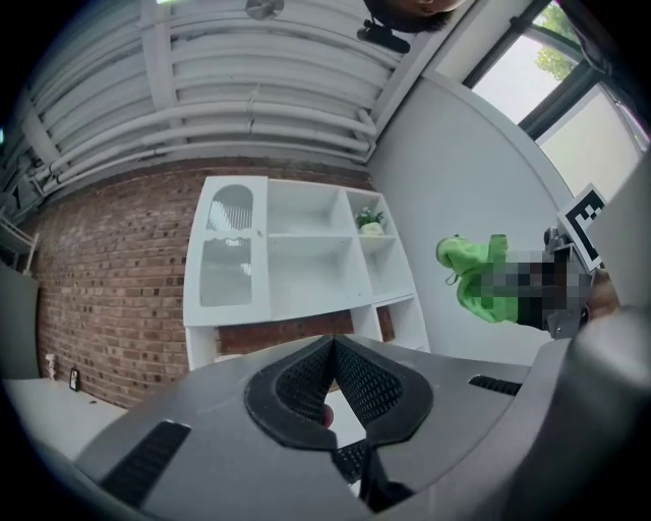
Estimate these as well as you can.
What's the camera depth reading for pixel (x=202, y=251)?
Somewhere near 47.3 cm.
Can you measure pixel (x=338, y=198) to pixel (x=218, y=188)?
Roughly 62.7 cm in a straight line.
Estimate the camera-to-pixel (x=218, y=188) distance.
It's 57.1 cm away.
